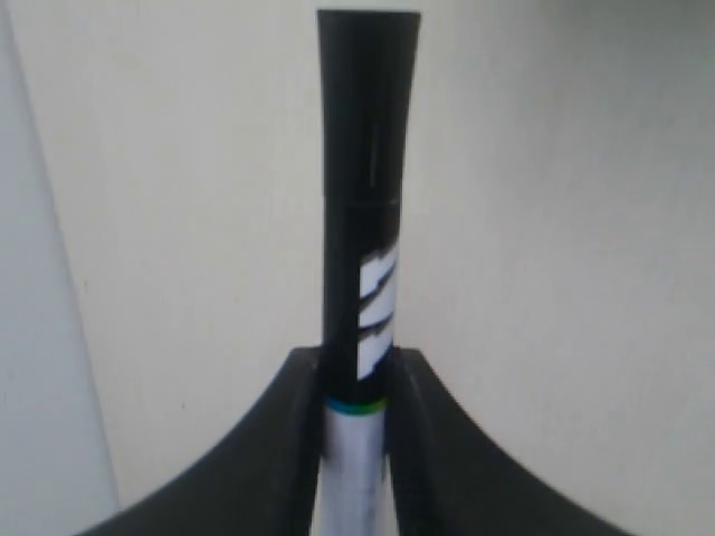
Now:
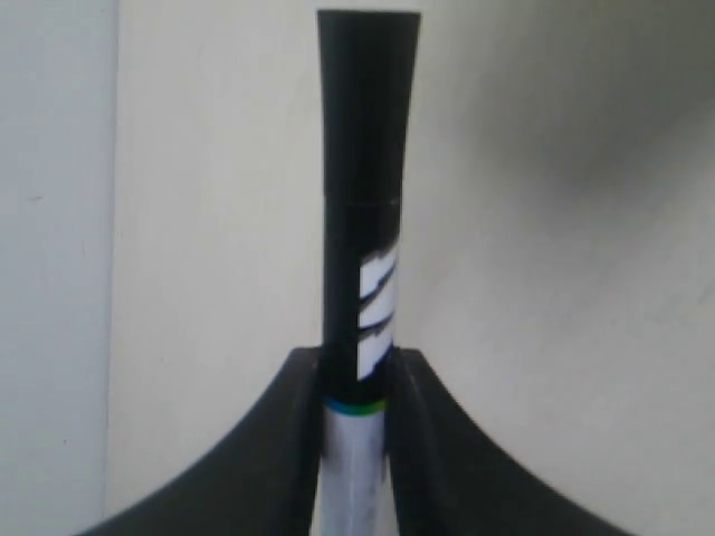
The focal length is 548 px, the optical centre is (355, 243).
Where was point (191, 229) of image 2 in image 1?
[198, 212]
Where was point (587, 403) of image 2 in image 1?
out of view
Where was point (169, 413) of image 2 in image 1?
hidden
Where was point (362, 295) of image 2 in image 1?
moved
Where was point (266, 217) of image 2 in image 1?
[305, 136]
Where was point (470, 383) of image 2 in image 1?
[664, 178]
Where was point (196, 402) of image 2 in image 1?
hidden
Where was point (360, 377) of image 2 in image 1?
moved
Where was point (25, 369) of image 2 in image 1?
[21, 478]
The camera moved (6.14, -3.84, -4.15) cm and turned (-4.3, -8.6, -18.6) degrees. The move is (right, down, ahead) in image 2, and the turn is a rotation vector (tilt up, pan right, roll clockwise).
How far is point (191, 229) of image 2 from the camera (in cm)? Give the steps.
In image 1: (198, 212)
Lens distortion: small
Corrected for the turn = (198, 212) rotated by (4.3, 8.6, 18.6) degrees = (306, 138)
Shift in x = 306 − 191 = 115 px
Pixels from centre = 306 − 355 = -49 px
Depth = (focal length × move right − pixels from centre × move ahead) ÷ shift = (548 × 6.14 − (-49) × (-4.15)) ÷ 115 = (3364.72 − 203.35) ÷ 115 = 3161.37 ÷ 115 = 27.5 cm
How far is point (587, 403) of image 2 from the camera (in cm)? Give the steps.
In image 1: out of view, so can't triangulate
Depth by eye ≈ 13.4 cm
